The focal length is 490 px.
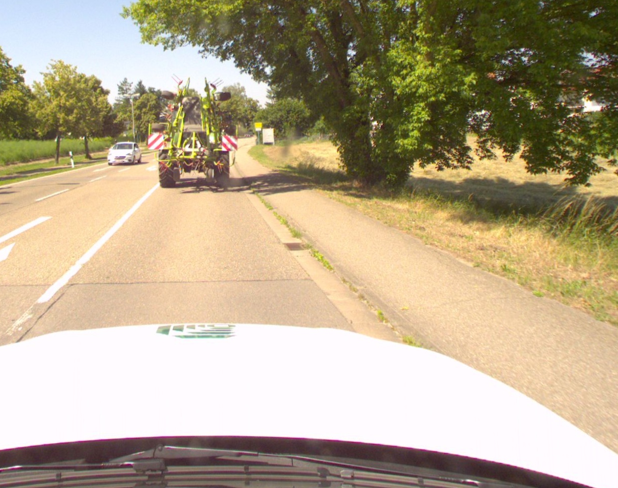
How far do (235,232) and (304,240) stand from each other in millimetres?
1343

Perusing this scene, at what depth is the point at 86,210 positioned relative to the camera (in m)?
10.2

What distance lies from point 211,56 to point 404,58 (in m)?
7.07

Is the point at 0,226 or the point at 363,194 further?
the point at 363,194

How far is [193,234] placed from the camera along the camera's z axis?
311 inches

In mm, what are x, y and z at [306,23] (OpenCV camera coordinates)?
(-1, -5135, 11256)

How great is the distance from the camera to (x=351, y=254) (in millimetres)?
6638

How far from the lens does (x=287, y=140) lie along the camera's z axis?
69052 mm

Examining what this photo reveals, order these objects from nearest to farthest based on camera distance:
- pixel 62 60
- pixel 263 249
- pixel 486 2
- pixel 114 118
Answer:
pixel 263 249 → pixel 486 2 → pixel 62 60 → pixel 114 118

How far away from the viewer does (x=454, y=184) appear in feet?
84.0

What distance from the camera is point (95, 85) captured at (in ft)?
148

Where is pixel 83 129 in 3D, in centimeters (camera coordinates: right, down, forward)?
(-1817, -876, 3608)

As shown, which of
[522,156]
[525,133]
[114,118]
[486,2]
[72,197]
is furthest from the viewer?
[114,118]

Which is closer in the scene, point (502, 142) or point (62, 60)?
point (502, 142)

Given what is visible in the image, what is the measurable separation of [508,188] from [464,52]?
52.2 ft

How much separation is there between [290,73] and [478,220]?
10306 mm

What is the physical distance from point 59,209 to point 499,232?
867 centimetres

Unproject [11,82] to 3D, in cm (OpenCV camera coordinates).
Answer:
(-1879, -973, 2663)

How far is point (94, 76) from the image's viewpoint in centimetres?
4611

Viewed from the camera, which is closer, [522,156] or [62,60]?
[522,156]

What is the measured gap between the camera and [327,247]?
7128 millimetres

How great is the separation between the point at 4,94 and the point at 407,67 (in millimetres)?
26290

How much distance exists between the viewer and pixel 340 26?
1651 cm
